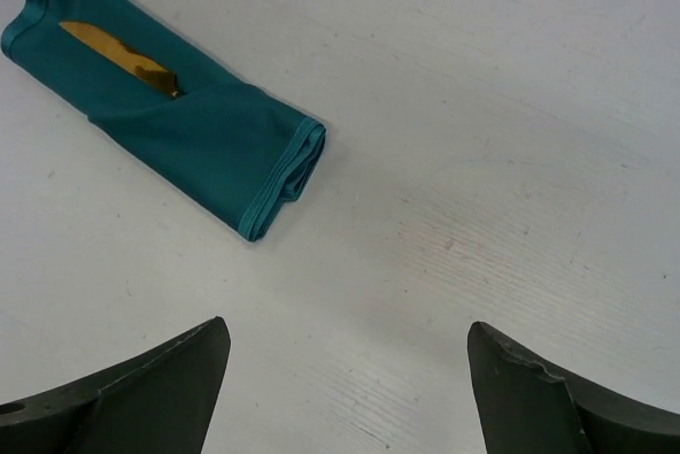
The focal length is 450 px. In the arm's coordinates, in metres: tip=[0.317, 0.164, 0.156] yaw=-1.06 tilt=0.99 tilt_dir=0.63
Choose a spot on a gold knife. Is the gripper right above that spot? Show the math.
Gold knife: pixel (91, 35)
Where the gripper would land: (395, 329)
Offset right in the picture ≈ -0.218 m
Offset up in the picture ≈ 0.210 m
Picture right, in the arm's axes = (cos(yaw), sin(yaw)) = (cos(-1.06), sin(-1.06)) = (0.489, -0.872)
Picture up, in the arm's axes = (-sin(yaw), cos(yaw)) = (0.872, 0.489)
Move = offset right × picture right + offset up × picture up = -0.218 × (0.489, -0.872) + 0.210 × (0.872, 0.489) = (0.077, 0.293) m
Goal = tip + move = (0.317, 0.164) + (0.077, 0.293) = (0.394, 0.457) m
Distance to move = √(0.077² + 0.293²) = 0.303 m
Lined up (within 0.02 m)? 0.303 ≥ 0.02, so no
